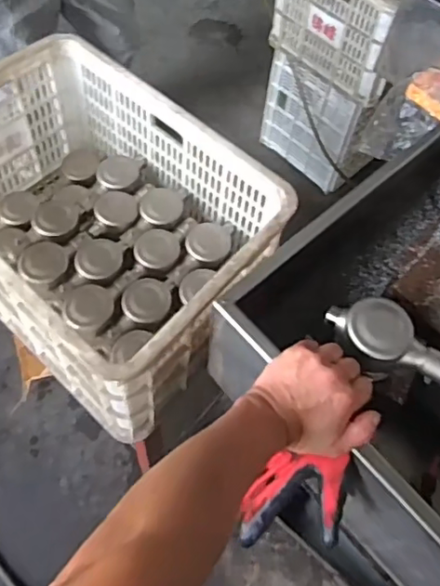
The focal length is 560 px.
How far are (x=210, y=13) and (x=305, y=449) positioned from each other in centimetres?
208.2

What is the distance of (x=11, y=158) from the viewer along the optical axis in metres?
1.017

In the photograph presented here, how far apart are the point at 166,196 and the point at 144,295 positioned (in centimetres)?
18.5

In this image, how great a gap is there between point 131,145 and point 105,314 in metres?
0.329

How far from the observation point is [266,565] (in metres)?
1.387

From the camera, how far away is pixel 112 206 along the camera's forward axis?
934 millimetres

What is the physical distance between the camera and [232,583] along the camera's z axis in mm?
1366

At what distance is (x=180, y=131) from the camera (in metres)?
0.856

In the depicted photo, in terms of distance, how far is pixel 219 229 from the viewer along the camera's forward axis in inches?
34.93

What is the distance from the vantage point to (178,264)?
0.900 metres

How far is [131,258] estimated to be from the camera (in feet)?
2.953

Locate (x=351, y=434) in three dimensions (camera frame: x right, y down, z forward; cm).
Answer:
(12.7, 12.6, 57.6)

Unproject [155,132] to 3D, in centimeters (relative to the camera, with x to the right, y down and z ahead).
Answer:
(-10.9, -27.8, 91.2)

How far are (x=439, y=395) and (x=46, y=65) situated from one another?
2.615 ft

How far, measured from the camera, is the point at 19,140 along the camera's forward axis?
1000 mm

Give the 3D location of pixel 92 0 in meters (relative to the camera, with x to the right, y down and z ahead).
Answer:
(-0.302, -0.689, 1.197)
